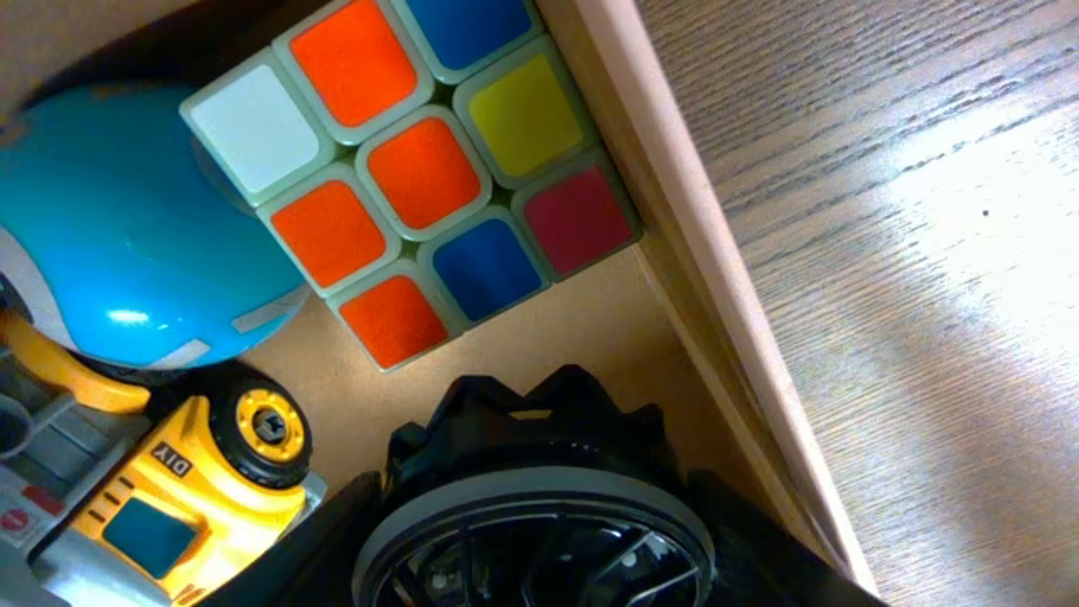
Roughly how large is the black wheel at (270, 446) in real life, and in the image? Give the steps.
Real span ≈ 3.2 cm
Edge pixels: (231, 387), (296, 484)
Apparent span = sqrt((296 - 231)^2 + (484 - 387)^2) = 117 px
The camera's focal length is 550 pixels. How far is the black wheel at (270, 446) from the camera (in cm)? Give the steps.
Distance from the camera = focal length * real span / apparent span = 550 * 3.2 / 117 = 15.0 cm
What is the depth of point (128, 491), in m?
0.117
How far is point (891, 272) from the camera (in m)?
0.163
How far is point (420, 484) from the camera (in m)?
0.076
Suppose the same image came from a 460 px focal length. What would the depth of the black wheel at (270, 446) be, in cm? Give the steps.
Distance from the camera = focal length * real span / apparent span = 460 * 3.2 / 117 = 12.6 cm
